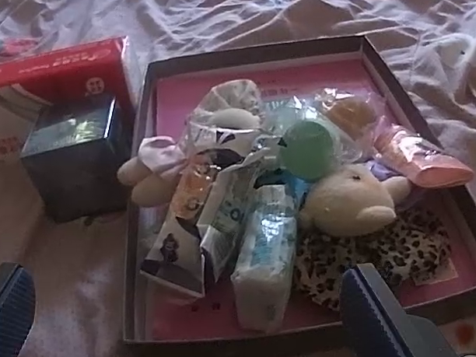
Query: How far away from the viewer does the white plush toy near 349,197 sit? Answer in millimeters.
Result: 260 mm
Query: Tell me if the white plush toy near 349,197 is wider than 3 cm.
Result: yes
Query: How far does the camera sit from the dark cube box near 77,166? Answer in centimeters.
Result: 36 cm
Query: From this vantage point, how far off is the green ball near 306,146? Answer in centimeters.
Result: 29 cm
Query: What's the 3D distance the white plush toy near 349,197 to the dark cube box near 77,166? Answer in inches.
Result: 8 in
